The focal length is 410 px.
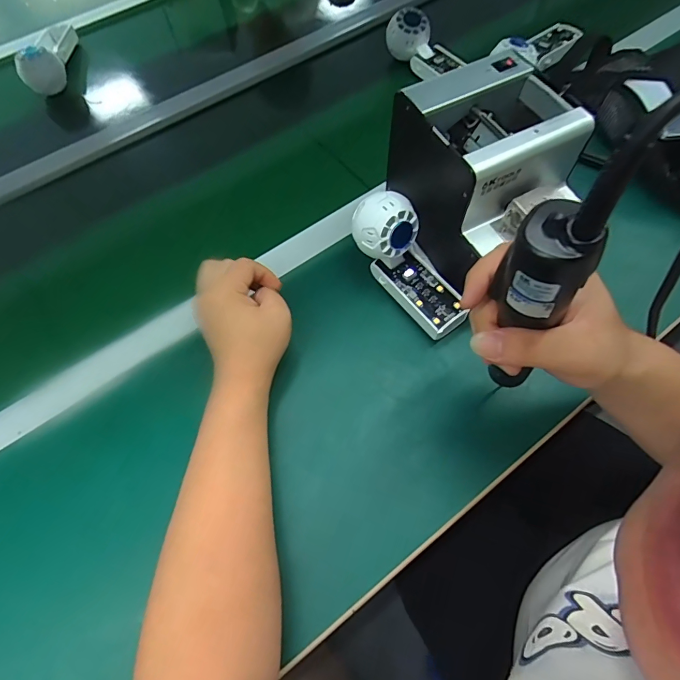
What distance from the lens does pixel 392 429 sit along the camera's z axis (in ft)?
1.26

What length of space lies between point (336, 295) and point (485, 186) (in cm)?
18.3

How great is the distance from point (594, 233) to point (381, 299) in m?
0.28

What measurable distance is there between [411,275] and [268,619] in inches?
12.57

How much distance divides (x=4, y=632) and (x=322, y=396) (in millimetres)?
317

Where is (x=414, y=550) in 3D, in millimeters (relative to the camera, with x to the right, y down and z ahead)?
(62, 177, 348)

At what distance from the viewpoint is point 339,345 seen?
42.2 centimetres

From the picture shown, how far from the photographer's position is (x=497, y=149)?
0.33m

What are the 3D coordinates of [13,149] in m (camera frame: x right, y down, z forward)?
(-0.537, -0.313, 0.683)

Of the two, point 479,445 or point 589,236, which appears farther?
point 479,445

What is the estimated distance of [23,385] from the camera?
0.82 meters

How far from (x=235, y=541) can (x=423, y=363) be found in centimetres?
23.2

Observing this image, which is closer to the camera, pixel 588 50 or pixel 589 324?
pixel 589 324

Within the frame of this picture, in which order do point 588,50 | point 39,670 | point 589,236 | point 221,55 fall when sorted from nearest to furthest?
point 589,236 < point 39,670 < point 588,50 < point 221,55

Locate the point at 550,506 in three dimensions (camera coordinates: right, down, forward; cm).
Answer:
(28.1, 22.3, 55.5)

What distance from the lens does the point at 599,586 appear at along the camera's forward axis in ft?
1.07

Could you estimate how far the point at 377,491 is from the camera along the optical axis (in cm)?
36.8

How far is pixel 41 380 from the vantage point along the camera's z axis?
0.81m

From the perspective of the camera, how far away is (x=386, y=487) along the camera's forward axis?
1.209 ft

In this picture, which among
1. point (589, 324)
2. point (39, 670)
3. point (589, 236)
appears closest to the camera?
point (589, 236)

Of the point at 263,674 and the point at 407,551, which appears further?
the point at 407,551

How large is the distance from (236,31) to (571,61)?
81.7cm

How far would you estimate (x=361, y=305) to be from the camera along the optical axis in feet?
1.47
